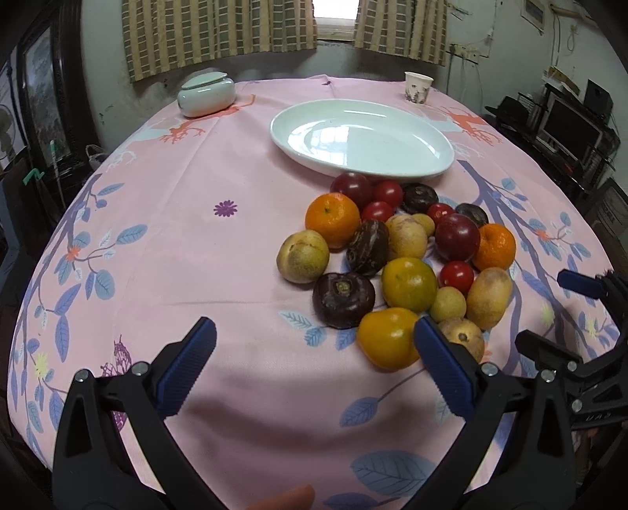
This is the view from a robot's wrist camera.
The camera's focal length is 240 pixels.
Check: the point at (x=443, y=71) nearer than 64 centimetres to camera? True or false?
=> False.
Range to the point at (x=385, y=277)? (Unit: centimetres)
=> Approx. 15.3 centimetres.
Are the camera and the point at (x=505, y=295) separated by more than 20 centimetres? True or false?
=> False.
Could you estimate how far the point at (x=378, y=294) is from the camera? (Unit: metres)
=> Approx. 0.172 metres.
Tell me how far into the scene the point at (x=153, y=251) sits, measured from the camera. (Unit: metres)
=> Approx. 0.192 metres.
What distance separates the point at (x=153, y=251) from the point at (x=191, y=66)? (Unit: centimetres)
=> Approx. 116.2 centimetres.
